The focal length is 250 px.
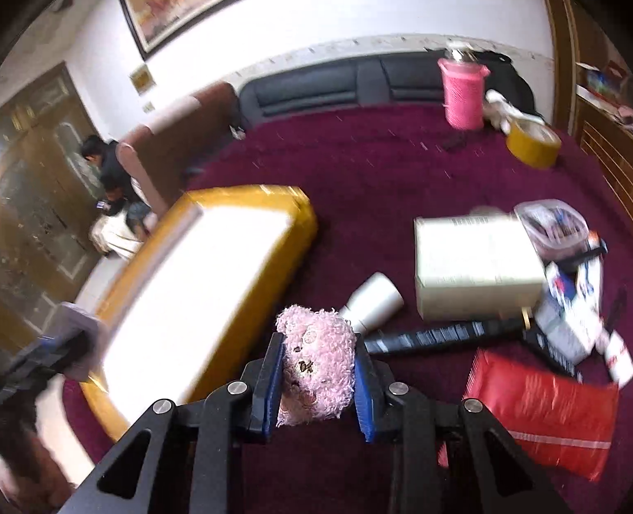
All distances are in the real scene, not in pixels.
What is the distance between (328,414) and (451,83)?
53.0 centimetres

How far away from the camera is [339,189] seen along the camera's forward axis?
33.5 centimetres

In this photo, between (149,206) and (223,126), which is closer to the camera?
(149,206)

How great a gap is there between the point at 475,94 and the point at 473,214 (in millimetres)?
293

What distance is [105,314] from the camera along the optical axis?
0.818 ft

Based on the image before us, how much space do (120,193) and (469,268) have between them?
1.84 meters

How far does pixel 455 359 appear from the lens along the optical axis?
158mm

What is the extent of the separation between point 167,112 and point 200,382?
1.58 metres

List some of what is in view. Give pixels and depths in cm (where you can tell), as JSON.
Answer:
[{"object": "long black rod", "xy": [441, 334], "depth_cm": 16.1}, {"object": "tray", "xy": [296, 234], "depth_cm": 24.8}, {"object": "white bottle", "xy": [374, 303], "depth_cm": 18.1}, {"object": "red foil packet", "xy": [540, 414]}, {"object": "fluffy pink plush toy", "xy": [318, 357], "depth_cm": 10.0}]

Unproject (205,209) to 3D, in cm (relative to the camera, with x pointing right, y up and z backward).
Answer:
(-17.2, 7.6, -36.2)

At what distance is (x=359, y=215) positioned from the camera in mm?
289

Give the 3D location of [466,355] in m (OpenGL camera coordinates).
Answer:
(0.115, -0.073, -0.157)

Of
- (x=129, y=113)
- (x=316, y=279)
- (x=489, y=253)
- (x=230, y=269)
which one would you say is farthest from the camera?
(x=129, y=113)

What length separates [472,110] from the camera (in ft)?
1.16

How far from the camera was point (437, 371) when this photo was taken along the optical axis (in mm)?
157

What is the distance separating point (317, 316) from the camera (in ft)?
0.39

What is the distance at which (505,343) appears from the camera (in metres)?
0.15
